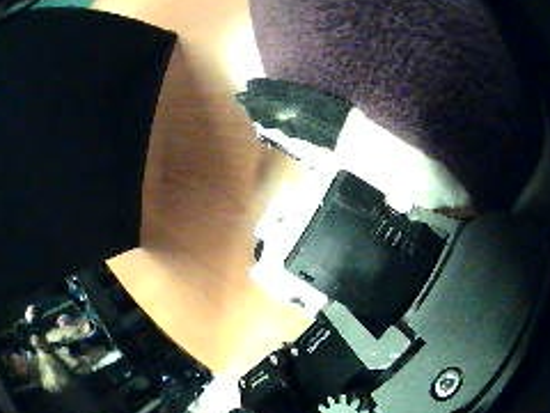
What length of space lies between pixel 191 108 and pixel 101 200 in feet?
0.440

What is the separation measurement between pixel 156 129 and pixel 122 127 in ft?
0.112

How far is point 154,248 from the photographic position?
0.595ft

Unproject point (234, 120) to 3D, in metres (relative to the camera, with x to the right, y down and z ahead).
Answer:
(-0.024, -0.056, 0.101)

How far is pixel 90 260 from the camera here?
0.412ft

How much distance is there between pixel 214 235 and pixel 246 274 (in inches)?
1.59

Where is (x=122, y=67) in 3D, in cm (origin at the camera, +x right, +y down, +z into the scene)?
(-11.7, -11.5, 7.5)

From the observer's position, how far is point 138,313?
1.763ft

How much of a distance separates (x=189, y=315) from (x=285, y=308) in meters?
0.157

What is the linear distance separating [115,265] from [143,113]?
412mm

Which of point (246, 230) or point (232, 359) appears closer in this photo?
point (246, 230)

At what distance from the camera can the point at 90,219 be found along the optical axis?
11.3cm

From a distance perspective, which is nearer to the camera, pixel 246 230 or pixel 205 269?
pixel 246 230

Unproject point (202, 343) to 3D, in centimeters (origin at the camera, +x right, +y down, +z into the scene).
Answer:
(-9.9, 20.8, 19.8)

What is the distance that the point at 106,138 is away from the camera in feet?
0.322

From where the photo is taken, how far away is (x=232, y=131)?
103mm

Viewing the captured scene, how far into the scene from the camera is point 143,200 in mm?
168

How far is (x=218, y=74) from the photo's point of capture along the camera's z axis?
96 millimetres

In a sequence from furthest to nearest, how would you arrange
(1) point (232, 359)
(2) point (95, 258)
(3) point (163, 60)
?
(1) point (232, 359) → (2) point (95, 258) → (3) point (163, 60)

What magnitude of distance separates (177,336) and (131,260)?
0.554 feet

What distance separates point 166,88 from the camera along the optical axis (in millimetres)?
116

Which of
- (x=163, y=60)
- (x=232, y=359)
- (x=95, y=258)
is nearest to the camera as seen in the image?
(x=163, y=60)

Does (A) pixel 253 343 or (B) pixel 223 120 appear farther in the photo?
(A) pixel 253 343
